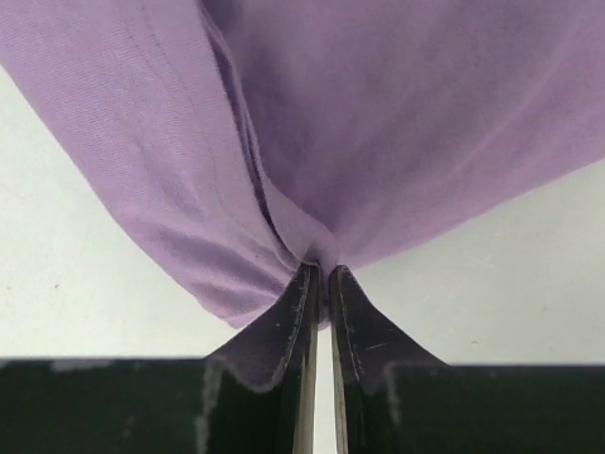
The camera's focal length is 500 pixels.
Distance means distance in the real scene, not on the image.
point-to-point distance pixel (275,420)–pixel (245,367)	2.1 centimeters
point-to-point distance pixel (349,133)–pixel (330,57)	2.5 centimeters
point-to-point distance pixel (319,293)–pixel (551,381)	10.9 centimeters
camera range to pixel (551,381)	3.3 centimeters
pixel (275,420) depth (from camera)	5.6 centimeters
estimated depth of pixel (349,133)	16.1 centimeters
